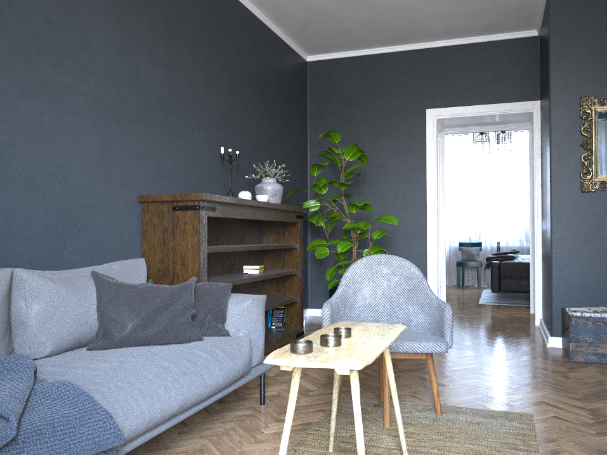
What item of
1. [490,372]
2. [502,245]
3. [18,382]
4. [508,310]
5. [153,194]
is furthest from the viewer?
[502,245]

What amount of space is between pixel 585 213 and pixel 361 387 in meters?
2.49

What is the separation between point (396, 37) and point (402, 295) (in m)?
3.74

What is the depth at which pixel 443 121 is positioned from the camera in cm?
645

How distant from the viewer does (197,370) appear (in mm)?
2341

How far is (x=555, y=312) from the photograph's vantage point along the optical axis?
458 centimetres

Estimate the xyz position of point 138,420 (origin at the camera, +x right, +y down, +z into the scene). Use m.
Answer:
(-0.55, 0.65, 1.88)

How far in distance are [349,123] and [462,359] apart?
10.4ft

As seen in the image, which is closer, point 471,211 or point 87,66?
point 87,66

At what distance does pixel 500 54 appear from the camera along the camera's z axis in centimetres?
584

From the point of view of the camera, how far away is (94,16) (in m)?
3.13

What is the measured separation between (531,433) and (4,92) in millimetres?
2854

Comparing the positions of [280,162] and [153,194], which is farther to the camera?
[280,162]

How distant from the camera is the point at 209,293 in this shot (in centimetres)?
288

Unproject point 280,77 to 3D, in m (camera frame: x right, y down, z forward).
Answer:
(-0.23, -1.53, 5.75)

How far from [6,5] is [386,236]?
4.42 meters

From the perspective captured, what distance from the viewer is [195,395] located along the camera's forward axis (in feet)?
7.28

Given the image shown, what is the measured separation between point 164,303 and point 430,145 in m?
4.18

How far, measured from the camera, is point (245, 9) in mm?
4980

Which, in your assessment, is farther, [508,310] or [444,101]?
[508,310]

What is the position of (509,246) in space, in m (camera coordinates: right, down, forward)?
(3.68, 0.35, 10.05)

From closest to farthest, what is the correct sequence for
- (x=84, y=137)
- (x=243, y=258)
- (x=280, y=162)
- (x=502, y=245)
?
1. (x=84, y=137)
2. (x=243, y=258)
3. (x=280, y=162)
4. (x=502, y=245)

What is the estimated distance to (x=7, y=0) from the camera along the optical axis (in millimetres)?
2578
